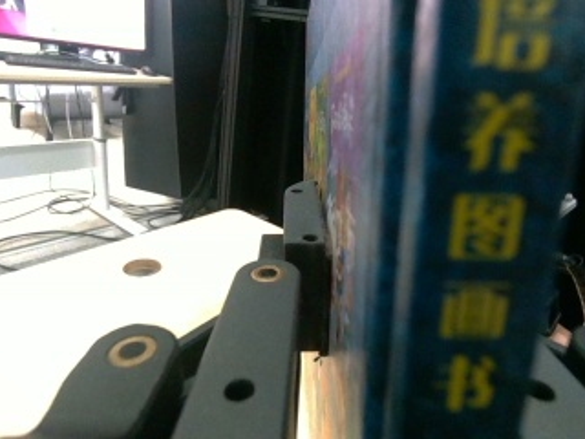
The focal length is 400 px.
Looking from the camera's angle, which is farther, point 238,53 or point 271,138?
point 271,138

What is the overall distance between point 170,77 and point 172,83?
37 millimetres

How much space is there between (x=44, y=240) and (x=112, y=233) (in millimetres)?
277

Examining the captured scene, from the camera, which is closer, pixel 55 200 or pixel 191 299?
pixel 191 299

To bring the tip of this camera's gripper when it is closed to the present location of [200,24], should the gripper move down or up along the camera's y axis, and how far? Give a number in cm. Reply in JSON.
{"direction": "up", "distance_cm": 75.8}

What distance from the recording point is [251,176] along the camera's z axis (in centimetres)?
179.1

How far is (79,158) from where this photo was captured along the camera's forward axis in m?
1.963

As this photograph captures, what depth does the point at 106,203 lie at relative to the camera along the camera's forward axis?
7.022 feet

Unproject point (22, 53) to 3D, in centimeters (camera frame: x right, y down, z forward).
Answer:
(-105.6, -65.0, 159.6)

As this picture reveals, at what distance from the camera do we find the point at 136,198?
2.340 meters

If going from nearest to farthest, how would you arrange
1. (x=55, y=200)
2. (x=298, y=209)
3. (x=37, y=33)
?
(x=298, y=209), (x=37, y=33), (x=55, y=200)

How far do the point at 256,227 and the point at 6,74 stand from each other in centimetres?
117.3

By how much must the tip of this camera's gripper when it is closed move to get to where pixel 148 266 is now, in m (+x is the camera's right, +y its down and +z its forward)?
(-0.208, 0.061, 0.435)

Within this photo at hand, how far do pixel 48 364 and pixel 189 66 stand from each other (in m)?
1.492

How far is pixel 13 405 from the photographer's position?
1.078ft

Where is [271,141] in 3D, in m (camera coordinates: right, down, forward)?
(-0.086, -0.328, 1.681)

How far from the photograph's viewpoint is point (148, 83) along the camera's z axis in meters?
1.667

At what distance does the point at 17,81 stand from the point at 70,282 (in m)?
1.170

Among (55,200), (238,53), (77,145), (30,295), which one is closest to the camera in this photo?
(30,295)

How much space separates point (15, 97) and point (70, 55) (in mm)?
2251

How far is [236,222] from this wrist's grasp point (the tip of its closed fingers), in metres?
0.612

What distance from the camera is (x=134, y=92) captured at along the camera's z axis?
1938 mm

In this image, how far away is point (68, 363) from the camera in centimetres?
37.5

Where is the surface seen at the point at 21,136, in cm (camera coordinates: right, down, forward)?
(-218.4, -67.1, 327.9)

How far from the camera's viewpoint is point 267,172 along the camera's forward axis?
1738 mm

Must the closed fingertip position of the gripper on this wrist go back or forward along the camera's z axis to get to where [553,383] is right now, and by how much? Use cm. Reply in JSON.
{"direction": "back", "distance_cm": 5.6}
